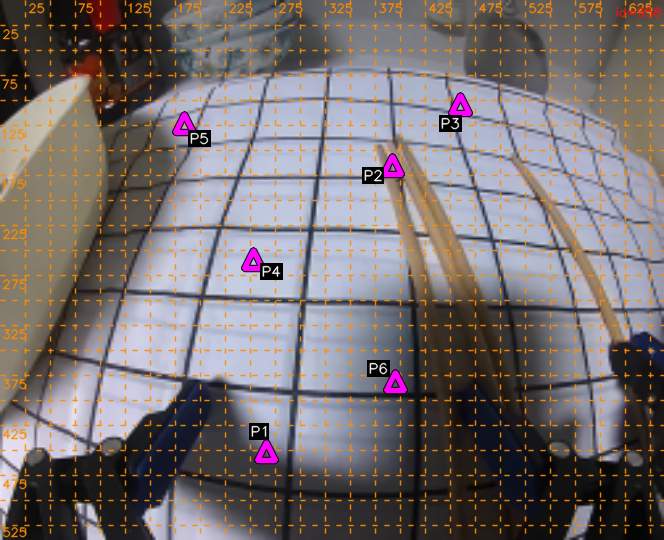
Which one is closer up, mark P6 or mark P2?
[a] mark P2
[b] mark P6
b
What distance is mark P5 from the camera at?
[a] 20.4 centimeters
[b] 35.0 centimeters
a
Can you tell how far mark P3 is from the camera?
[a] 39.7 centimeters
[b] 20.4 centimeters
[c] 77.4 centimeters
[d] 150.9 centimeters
b
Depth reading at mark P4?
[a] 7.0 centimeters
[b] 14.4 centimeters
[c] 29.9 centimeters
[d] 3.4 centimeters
b
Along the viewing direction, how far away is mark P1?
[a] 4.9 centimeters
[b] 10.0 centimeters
b
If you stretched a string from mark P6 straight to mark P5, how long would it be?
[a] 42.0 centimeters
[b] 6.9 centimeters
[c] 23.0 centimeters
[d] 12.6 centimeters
c
